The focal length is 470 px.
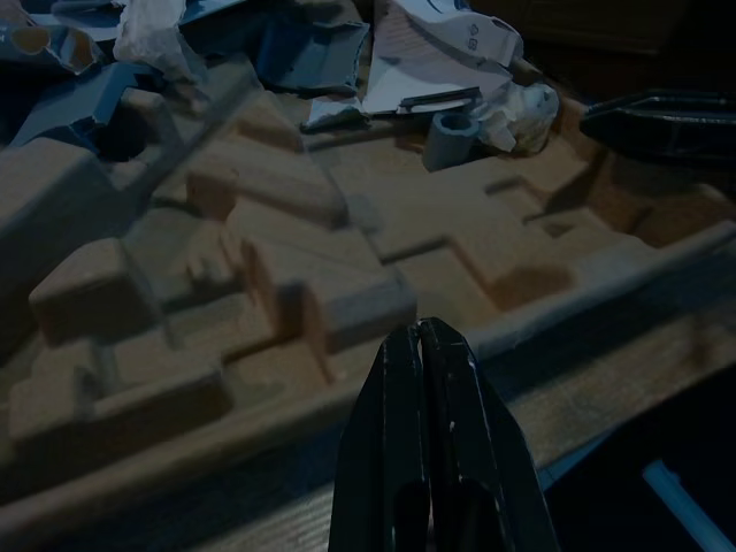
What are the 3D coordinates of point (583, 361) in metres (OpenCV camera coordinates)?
(0.088, 0.040, 0.206)

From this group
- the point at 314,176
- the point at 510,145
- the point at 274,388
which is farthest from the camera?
the point at 510,145

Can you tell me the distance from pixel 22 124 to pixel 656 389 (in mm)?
320

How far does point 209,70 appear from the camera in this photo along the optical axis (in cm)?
27.9

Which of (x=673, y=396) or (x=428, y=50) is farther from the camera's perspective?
(x=428, y=50)

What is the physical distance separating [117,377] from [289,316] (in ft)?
0.218

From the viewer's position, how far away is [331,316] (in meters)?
0.173

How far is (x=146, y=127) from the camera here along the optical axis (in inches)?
9.11

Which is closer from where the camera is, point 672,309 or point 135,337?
point 135,337

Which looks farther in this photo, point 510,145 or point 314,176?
point 510,145

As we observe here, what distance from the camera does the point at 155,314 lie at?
184 millimetres

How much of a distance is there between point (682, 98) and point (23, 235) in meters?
0.278

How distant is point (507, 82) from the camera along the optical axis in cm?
27.6

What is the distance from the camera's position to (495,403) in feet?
0.257

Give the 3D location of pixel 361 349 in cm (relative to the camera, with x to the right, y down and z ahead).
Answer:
(-0.8, 3.0, 18.1)

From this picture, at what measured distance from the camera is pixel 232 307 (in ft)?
0.656

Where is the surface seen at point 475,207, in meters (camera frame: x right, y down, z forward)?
(0.050, -0.034, 0.254)

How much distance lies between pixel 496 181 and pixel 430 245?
6.6 cm

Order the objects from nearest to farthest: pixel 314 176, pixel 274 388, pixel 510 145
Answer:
pixel 274 388 → pixel 314 176 → pixel 510 145

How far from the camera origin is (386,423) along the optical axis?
7.3cm

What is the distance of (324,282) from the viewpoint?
180mm

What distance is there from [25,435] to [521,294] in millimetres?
185

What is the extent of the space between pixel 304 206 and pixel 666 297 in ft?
0.616
